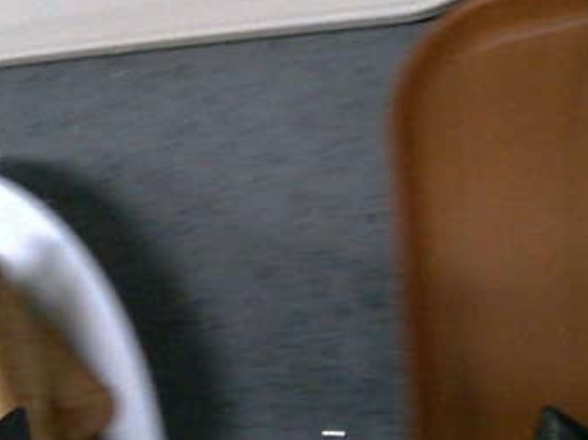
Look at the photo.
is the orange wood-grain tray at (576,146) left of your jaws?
no

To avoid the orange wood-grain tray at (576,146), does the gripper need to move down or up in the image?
down

